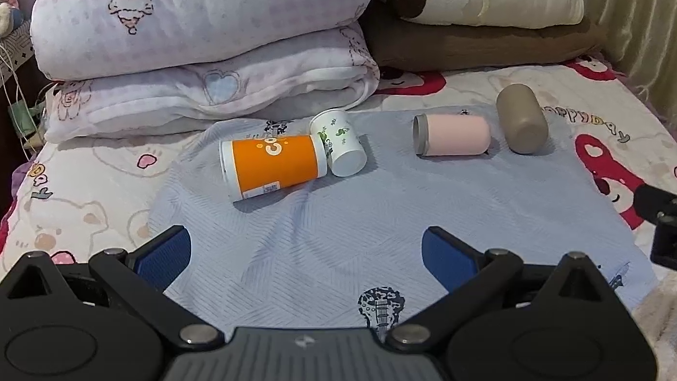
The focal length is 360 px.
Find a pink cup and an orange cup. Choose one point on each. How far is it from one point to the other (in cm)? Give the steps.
Pink cup: pixel (453, 135), depth ~ 48.4 cm
Orange cup: pixel (271, 166), depth ~ 46.0 cm
Offset in the image plane ~ 25.8 cm
Depth offset = 48.4 - 46.0 = 2.4 cm
Straight-line distance = sqrt(offset in the image plane**2 + depth offset**2) = sqrt(25.8**2 + 2.4**2) = 25.9 cm
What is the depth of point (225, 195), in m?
0.504
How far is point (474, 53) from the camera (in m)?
0.697
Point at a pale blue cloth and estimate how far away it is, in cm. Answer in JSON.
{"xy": [322, 233], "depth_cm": 43.6}
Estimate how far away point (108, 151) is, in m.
0.614
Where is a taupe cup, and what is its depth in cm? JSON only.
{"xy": [521, 119], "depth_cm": 47.4}
